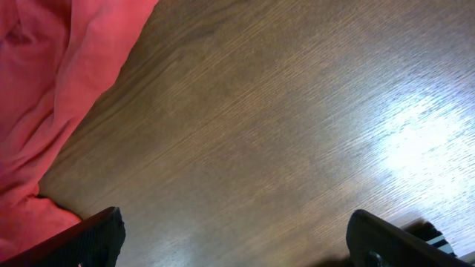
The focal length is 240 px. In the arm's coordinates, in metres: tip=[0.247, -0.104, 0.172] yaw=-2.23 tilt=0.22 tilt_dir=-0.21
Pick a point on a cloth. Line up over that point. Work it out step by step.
Cloth: at (68, 38)
Where the gripper would land: (251, 126)
Error right in the picture ~ -0.209 m
Error up in the picture ~ 0.097 m
Picture right, in the arm's axes = (cos(yaw), sin(yaw)) = (cos(-2.23), sin(-2.23)) = (-0.612, -0.790)
Picture up, in the arm's axes = (-sin(yaw), cos(yaw)) = (0.790, -0.612)
Move = error right * picture right + error up * picture up = -0.209 * (-0.612, -0.790) + 0.097 * (0.790, -0.612) = (0.205, 0.106) m
Target = tip + move = (0.247, -0.104) + (0.205, 0.106) = (0.452, 0.002) m
Length of the move = sqrt(0.205**2 + 0.106**2) = 0.231 m
Lined up to begin with (within 0.02 m)? 0.231 >= 0.02, so no
